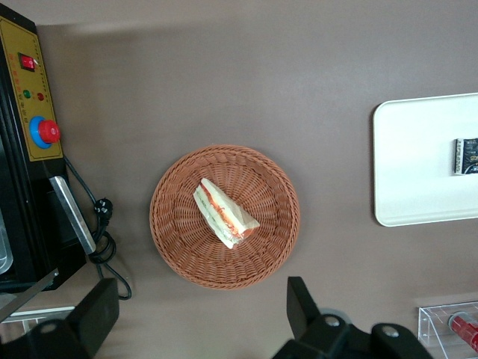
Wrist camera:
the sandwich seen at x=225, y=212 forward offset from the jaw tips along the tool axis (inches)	14
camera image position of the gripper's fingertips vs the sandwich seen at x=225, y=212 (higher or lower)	lower
